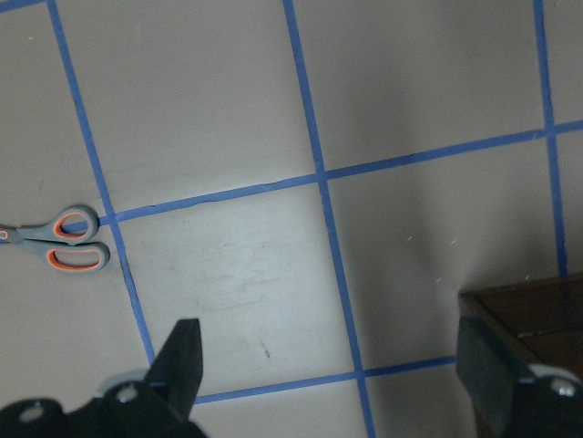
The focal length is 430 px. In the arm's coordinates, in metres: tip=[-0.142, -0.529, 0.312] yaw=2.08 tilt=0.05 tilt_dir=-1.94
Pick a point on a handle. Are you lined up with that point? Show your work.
Handle: at (47, 250)
Spot straight below the gripper: (324, 205)
Gap right in the image ≈ -0.308 m
Gap up in the image ≈ -0.047 m
Image right, in the arm's axes = (cos(yaw), sin(yaw)) = (cos(2.08), sin(2.08)) = (-0.487, 0.873)
Image up, in the arm's axes = (-sin(yaw), cos(yaw)) = (-0.873, -0.487)
Move = gap right × image right + gap up × image up = -0.308 × (-0.487, 0.873) + (-0.047) × (-0.873, -0.487) = (0.191, -0.246) m
Goal = tip + move = (-0.142, -0.529) + (0.191, -0.246) = (0.049, -0.775) m
Length of the move = √(0.191² + (-0.246)²) = 0.311 m
Lined up (within 0.02 m)? 0.311 ≥ 0.02, so no
